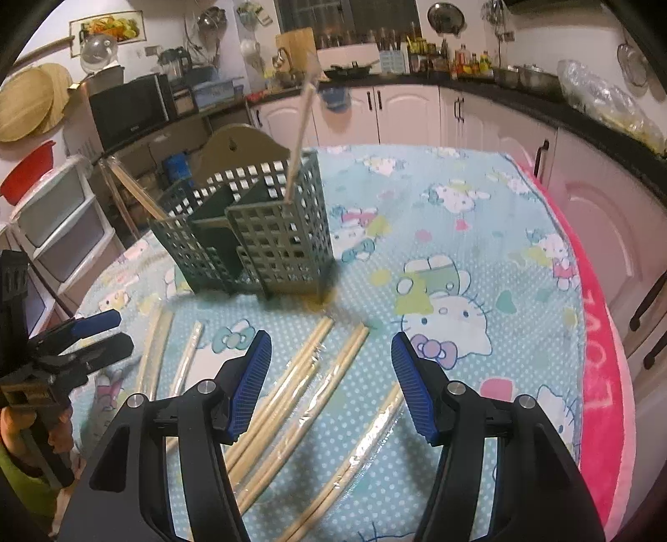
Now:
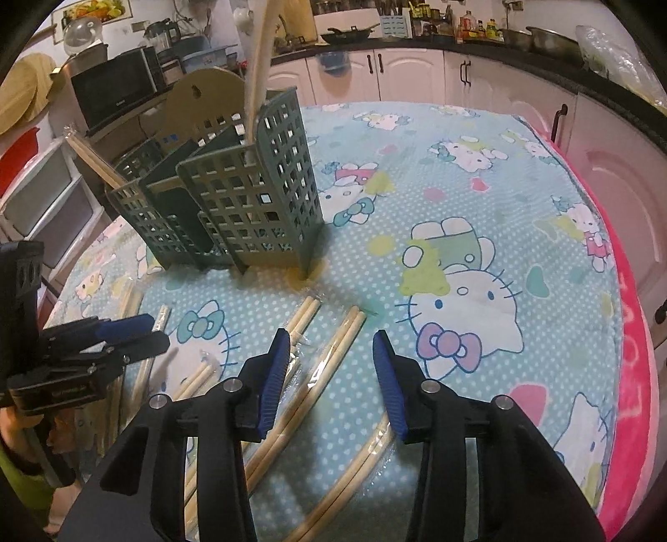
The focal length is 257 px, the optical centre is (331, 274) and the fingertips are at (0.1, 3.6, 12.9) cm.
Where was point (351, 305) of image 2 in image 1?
[357, 322]
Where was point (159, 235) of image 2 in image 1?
[194, 263]
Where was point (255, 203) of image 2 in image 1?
[287, 244]
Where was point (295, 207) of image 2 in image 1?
[316, 247]
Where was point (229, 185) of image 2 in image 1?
[267, 228]
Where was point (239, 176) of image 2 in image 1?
[277, 223]
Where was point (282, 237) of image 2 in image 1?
[305, 270]
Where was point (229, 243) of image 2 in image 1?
[260, 274]
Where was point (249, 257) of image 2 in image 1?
[276, 285]
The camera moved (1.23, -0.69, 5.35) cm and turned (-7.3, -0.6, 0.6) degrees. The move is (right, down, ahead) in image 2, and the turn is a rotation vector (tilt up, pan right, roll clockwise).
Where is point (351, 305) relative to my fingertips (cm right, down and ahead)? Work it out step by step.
In image 1: (357, 322)
Lens distortion: too large to triangulate
Estimated depth ≈ 16.6 cm
Right of the camera = (x - centre x) × depth / focal length = (351 - 331) × 16.6 / 257 = 1.3 cm
Down from the camera = (y - centre y) × depth / focal length = (305 - 274) × 16.6 / 257 = 2.0 cm
From the fingertips = (right, down, depth) - fingertips = (1.3, 2.0, 16.6) - (0.1, 3.6, 12.9) = (1.2, -1.6, 3.7) cm
Between the fingers? no
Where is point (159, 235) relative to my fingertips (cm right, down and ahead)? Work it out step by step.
In image 1: (194, 263)
Lens distortion: too large to triangulate
Estimated depth ≈ 19.6 cm
Right of the camera ≈ -15.9 cm
Down from the camera ≈ -3.5 cm
From the fingertips = (right, down, depth) - fingertips = (-15.9, -3.5, 19.6) - (0.1, 3.6, 12.9) = (-16.0, -7.1, 6.7) cm
Between the fingers? no
